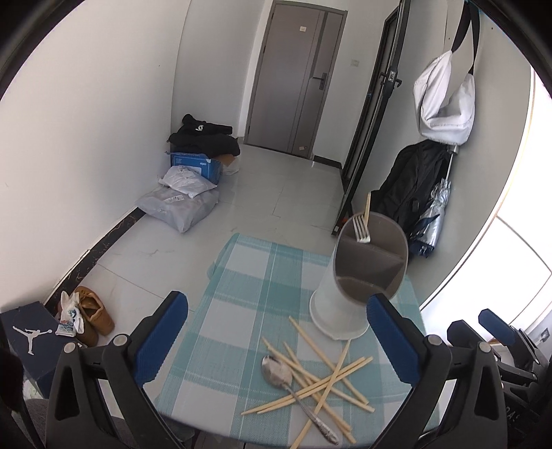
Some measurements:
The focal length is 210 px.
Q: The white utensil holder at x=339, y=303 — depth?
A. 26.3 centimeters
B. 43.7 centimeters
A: A
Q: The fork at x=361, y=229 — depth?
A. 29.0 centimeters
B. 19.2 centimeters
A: A
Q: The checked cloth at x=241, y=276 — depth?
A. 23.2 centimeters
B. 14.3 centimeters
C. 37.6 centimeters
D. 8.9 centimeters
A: C
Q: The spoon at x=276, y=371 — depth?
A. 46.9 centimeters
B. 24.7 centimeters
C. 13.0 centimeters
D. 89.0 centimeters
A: B
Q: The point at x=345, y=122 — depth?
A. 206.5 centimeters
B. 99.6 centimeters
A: A
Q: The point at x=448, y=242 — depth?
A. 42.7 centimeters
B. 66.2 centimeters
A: A
